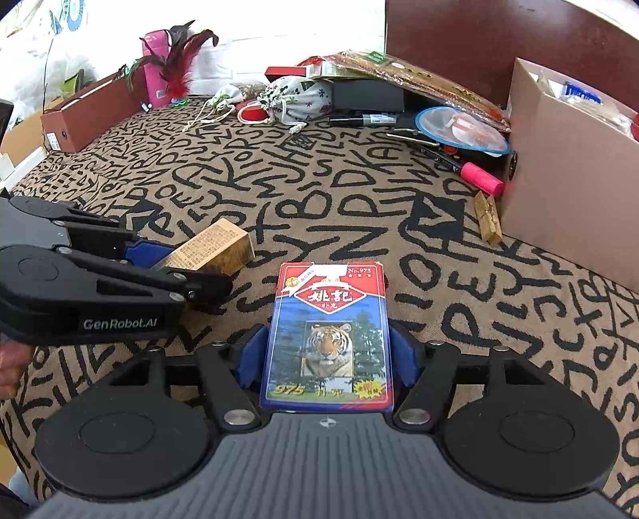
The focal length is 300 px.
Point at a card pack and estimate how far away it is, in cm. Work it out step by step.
Location: (327, 355)
Opposite edges: (269, 336), (388, 336)
Span in the image = 388 - 269 = 119 px
True span ≈ 5.3 cm
Depth = focal length · true span / span in the image = 300 · 5.3 / 119 = 13.4 cm
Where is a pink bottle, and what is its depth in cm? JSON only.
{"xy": [156, 40], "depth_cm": 43.7}
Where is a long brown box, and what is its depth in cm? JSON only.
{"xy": [569, 201], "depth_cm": 15.8}
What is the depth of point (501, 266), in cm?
18.6
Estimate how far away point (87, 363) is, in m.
0.138
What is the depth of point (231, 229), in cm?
19.3
